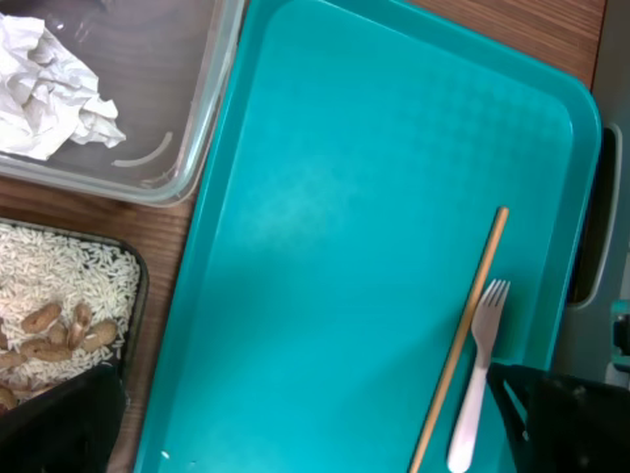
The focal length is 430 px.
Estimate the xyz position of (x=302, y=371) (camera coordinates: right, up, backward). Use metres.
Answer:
(-0.009, -0.096, -0.305)

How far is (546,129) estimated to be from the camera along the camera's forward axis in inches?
13.78

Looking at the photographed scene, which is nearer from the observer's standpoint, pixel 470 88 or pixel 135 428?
pixel 135 428

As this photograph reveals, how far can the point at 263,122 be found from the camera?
0.953 feet

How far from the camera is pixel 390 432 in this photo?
1.067ft

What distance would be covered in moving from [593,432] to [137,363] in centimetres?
26.7

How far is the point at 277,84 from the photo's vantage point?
29.2cm

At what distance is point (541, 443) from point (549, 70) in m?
0.332

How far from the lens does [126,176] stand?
0.875 feet

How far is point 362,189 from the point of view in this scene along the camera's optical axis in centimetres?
31.1

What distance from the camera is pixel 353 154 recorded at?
308 mm

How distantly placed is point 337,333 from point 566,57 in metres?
0.303

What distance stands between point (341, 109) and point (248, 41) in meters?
0.077

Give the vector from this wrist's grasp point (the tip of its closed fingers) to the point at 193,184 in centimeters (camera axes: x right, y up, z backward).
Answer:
(-7.8, 6.7, -17.7)

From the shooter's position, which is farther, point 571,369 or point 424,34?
point 571,369

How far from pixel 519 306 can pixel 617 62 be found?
222 mm

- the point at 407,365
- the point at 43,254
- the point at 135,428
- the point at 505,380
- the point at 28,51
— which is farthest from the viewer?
the point at 407,365

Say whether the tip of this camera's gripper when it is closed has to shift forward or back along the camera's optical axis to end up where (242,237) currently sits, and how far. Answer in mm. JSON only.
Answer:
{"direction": "forward", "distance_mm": 195}

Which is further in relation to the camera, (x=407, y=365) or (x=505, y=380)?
(x=407, y=365)

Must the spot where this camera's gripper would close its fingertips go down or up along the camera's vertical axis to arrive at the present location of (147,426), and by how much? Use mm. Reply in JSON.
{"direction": "down", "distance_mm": 86}

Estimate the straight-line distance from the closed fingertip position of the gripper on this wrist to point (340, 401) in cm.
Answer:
23.6

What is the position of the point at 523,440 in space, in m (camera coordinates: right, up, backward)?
(0.131, -0.128, -0.262)

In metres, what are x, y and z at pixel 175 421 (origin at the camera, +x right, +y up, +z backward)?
(-0.092, -0.122, -0.283)

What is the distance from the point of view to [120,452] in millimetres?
275

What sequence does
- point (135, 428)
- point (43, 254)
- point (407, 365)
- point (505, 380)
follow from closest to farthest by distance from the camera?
point (43, 254) → point (135, 428) → point (505, 380) → point (407, 365)

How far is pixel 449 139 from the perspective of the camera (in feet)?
1.075

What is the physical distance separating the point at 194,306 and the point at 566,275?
0.296 meters
